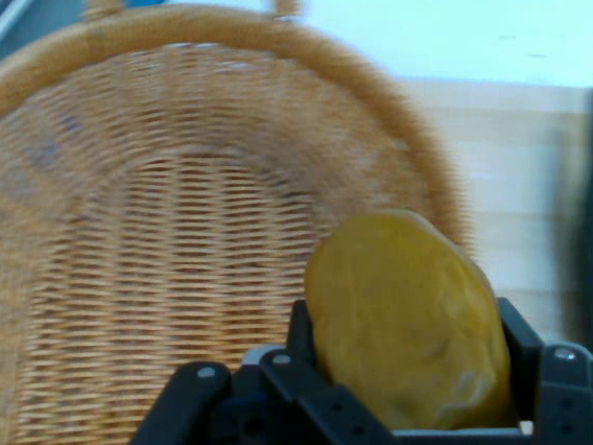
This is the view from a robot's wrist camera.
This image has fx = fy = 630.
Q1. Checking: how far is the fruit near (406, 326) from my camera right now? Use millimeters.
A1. 146

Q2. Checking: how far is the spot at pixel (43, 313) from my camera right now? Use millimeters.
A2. 329

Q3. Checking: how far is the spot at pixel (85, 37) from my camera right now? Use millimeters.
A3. 315

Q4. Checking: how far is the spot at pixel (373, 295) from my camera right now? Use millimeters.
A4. 152

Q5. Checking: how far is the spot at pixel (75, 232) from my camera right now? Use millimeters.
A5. 346

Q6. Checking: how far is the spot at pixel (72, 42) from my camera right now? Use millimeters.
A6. 313

